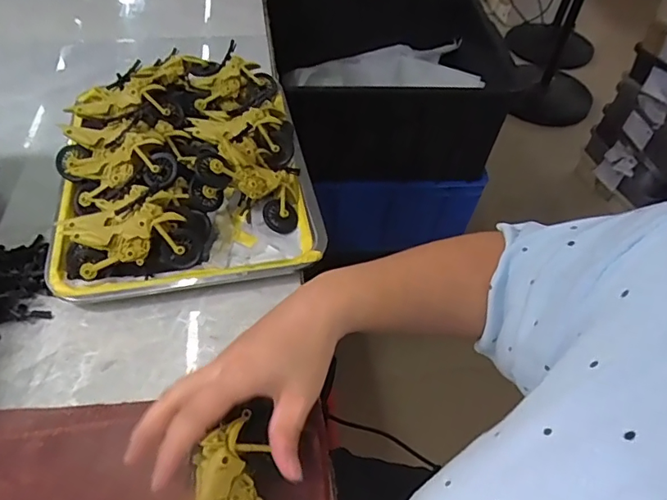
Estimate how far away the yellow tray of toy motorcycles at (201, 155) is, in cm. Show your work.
Opposite edges: (53, 233), (325, 233)
Real size ≈ 30.2 cm
Size in the image = 325 - 53 = 272 px
Focal length ≈ 500 px
Distance from the camera = focal length × real size / size in the image = 500 × 30.2 / 272 = 55.5 cm
